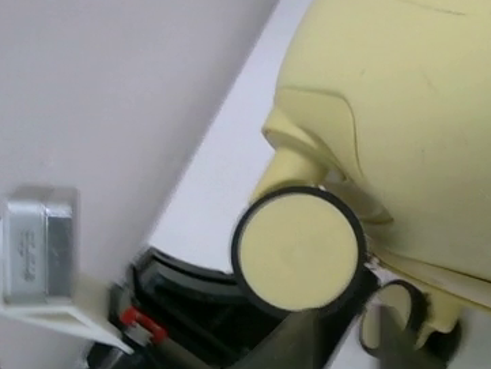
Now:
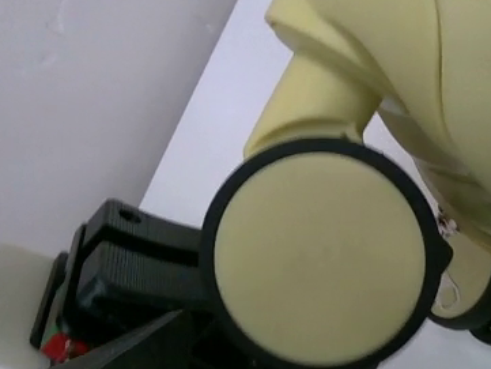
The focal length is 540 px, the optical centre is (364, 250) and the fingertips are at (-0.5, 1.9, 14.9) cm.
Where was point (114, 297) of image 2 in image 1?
[167, 286]
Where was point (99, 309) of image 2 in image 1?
[156, 295]
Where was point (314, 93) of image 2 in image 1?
[291, 166]
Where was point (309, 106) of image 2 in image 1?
[288, 173]
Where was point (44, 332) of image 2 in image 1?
[118, 311]
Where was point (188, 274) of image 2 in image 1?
[204, 283]
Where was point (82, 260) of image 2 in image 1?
[139, 274]
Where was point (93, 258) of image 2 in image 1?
[149, 270]
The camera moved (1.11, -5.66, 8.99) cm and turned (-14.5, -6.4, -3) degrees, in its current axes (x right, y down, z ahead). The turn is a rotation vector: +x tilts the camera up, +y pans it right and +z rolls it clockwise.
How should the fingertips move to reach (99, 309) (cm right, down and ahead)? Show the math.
In image 1: (156, 295)
Lens distortion: small
Corrected for the turn = (156, 295) rotated by (14.5, 6.4, 3) degrees = (222, 149)
Disparity in y = 149 − 309 = -160 px
Pixels from centre = 149 − 250 = -101 px
Depth = (focal length × move down − pixels from centre × move ahead) ÷ disparity = (540 × (-5.66) − (-101) × 8.99) ÷ (-160) = (-3056.4 − (-907.99)) ÷ (-160) = -2148.41 ÷ (-160) = 13.4 cm
Right of the camera = (x − centre x) × depth ÷ focal length = (99 − 364) × 13.4 ÷ 540 = -6.6 cm
Down from the camera = (y − centre y) × depth ÷ focal length = (309 − 250) × 13.4 ÷ 540 = 1.5 cm
From the fingertips = (right, down, depth) − fingertips = (-6.6, 1.5, 13.4) − (-0.5, 1.9, 14.9) = (-6.1, -0.4, -1.5) cm
Between the fingers? no
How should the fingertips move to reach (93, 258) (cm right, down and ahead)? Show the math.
In image 1: (149, 270)
Lens distortion: small
Corrected for the turn = (149, 270) rotated by (14.5, 6.4, 3) degrees = (215, 124)
Disparity in y = 124 − 258 = -134 px
Pixels from centre = 124 − 250 = -126 px
Depth = (focal length × move down − pixels from centre × move ahead) ÷ disparity = (540 × (-5.66) − (-126) × 8.99) ÷ (-134) = (-3056.4 − (-1132.74)) ÷ (-134) = -1923.66 ÷ (-134) = 14.4 cm
Right of the camera = (x − centre x) × depth ÷ focal length = (93 − 364) × 14.4 ÷ 540 = -7.2 cm
Down from the camera = (y − centre y) × depth ÷ focal length = (258 − 250) × 14.4 ÷ 540 = 0.2 cm
From the fingertips = (right, down, depth) − fingertips = (-7.2, 0.2, 14.4) − (-0.5, 1.9, 14.9) = (-6.7, -1.7, -0.5) cm
Between the fingers? no
